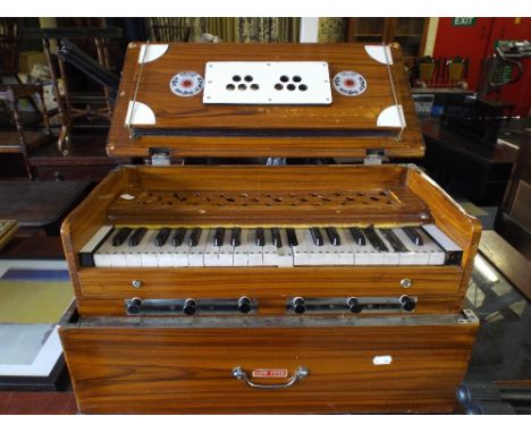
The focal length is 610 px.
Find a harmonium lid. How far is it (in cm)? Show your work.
Pixel: (264, 102)
Edge pixels: (117, 100), (412, 102)
Size in the image = √((412 - 117)² + (102 - 100)²) = 295 px
True size ≈ 53.3 cm
Depth = focal length · true size / size in the image = 610 · 53.3 / 295 = 110.2 cm
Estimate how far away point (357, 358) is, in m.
0.943
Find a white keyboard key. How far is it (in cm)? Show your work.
Pixel: (242, 251)
Edge pixels: (238, 265), (245, 229)
Size in the image = √((245 - 238)² + (265 - 229)²) = 37 px
True size ≈ 5.4 cm
Depth = focal length · true size / size in the image = 610 · 5.4 / 37 = 89.0 cm
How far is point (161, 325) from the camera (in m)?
0.909
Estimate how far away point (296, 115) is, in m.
1.100
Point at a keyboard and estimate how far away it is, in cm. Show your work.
Pixel: (267, 245)
Edge pixels: (79, 252), (457, 248)
Size in the image = √((457 - 79)² + (252 - 248)²) = 378 px
True size ≈ 56.0 cm
Depth = focal length · true size / size in the image = 610 · 56.0 / 378 = 90.4 cm
